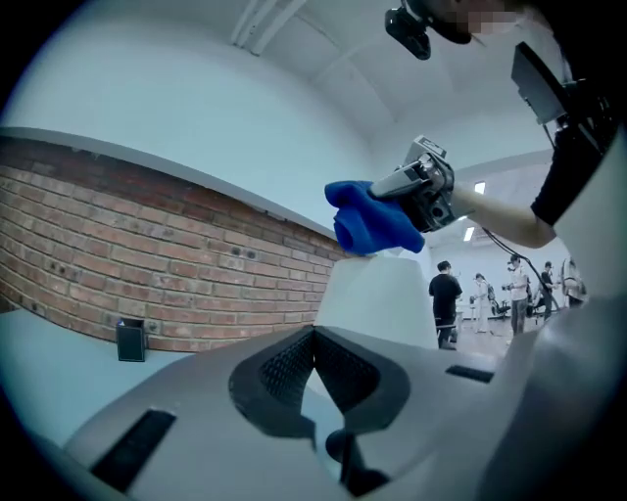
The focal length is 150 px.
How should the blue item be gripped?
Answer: Pinch a fold of the soft fabric gently but firmly so it doesn't slip.
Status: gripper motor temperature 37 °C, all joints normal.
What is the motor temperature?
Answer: 37 °C
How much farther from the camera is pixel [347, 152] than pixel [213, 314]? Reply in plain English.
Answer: Depth difference is 28.7 inches.
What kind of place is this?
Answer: It is a large indoor room with white walls, a brick wall section and people in the background.
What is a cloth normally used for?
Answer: It is normally used for wiping, cleaning or drying things.
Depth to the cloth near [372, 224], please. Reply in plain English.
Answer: About 7.3 inches from the camera.
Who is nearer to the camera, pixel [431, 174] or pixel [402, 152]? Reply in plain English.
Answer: Pixel [431, 174] is nearer the lens.
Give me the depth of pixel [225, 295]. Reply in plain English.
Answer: Its depth is about 22.3 inches.
